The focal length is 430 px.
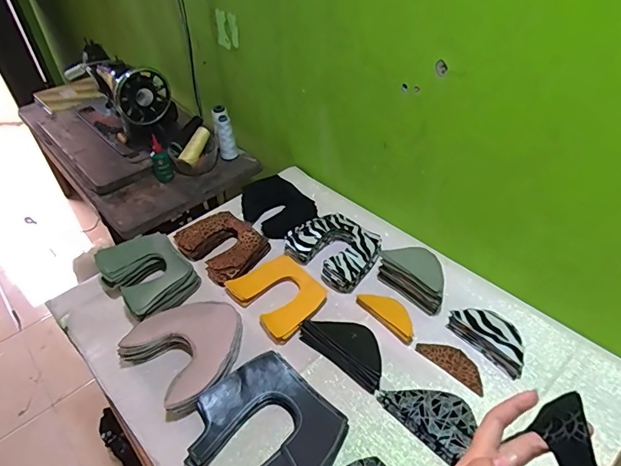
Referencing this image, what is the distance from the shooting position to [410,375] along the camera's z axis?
65.6 centimetres

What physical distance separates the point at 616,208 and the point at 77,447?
1605 mm

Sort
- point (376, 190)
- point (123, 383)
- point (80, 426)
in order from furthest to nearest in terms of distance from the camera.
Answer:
1. point (80, 426)
2. point (376, 190)
3. point (123, 383)

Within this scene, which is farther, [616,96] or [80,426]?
[80,426]

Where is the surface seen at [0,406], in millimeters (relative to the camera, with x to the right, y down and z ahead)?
(-1083, 607, 1447)

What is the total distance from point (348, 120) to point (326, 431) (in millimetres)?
584

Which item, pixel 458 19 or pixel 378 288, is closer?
pixel 458 19

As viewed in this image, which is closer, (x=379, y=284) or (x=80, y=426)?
(x=379, y=284)

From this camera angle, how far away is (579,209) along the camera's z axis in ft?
2.070

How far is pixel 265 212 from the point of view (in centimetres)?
92.9

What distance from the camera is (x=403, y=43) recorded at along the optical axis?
0.695 metres

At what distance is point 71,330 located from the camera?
74.7cm

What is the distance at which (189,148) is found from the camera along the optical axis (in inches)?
42.23

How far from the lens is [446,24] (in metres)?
0.637

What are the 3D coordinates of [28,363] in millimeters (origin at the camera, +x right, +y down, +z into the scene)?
(-1069, 495, 1576)

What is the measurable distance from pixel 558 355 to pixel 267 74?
2.722 ft

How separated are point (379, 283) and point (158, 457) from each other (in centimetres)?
44.7

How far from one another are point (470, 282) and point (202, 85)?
0.924 meters

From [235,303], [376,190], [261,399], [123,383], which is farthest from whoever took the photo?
[376,190]

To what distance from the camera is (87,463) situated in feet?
4.462

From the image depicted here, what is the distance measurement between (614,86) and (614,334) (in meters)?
0.361

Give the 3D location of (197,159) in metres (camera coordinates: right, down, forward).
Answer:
(-0.291, -0.189, 1.095)

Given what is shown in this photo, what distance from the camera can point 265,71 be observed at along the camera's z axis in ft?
3.437
